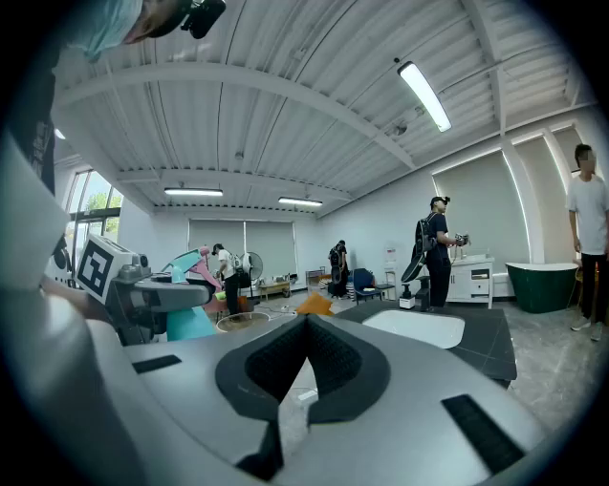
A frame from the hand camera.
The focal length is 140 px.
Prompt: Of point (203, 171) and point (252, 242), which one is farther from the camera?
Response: point (252, 242)

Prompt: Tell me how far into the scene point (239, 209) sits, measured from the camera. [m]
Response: I'd estimate 4.37 m.

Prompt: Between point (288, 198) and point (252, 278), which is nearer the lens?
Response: point (288, 198)

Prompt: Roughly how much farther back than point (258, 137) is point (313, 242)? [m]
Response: Around 3.56 m deeper.

